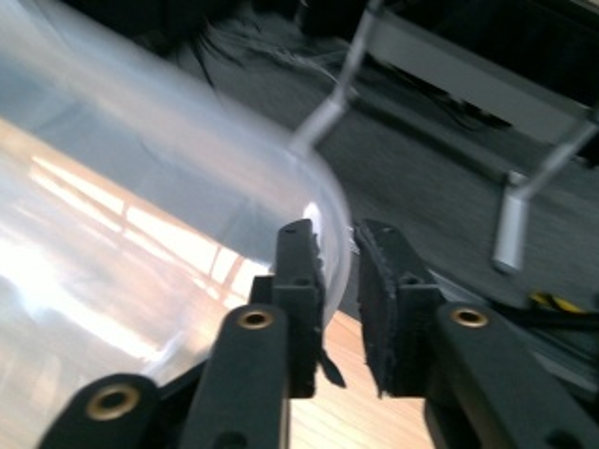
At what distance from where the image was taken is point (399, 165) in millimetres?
1483

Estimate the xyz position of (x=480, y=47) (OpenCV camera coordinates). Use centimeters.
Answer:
(68.7, -67.2, 153.2)

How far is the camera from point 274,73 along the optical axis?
162.5 centimetres

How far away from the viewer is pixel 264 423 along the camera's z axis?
5.1 centimetres

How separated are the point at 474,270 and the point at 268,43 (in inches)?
48.56

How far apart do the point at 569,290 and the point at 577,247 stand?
21.9cm

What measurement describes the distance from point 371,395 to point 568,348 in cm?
113.0

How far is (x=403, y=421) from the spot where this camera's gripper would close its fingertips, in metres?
0.211

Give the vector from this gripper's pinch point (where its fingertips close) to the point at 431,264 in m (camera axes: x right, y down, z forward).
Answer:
(0.397, 0.117, 1.136)

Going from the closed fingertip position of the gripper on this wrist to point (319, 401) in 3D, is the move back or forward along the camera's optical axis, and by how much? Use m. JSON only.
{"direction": "forward", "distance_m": 0.154}

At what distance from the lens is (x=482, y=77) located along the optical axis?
4.302 feet

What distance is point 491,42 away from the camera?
4.959 ft

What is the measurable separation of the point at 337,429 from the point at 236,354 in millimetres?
227

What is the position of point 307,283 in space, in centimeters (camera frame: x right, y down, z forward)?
(0.2, 1.2, 8.5)

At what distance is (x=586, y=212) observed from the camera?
5.218 feet

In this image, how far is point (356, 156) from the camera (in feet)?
4.770

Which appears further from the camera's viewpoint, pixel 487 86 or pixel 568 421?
pixel 487 86

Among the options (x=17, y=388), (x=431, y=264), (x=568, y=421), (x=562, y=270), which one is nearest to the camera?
(x=568, y=421)

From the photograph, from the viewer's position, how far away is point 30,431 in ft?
0.735

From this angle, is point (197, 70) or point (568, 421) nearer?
point (568, 421)

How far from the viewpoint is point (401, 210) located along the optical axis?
1351 millimetres

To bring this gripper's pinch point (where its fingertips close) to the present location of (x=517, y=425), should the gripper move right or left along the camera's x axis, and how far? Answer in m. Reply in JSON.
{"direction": "right", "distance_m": 0.017}

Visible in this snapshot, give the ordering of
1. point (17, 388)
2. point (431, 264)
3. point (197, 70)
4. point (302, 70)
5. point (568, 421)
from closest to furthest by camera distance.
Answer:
point (568, 421), point (17, 388), point (431, 264), point (197, 70), point (302, 70)

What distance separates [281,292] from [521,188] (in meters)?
1.593

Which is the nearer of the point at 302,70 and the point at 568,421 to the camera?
the point at 568,421

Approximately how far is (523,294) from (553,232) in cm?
36.0

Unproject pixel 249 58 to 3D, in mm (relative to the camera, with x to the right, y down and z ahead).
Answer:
(-199, -668, 1640)
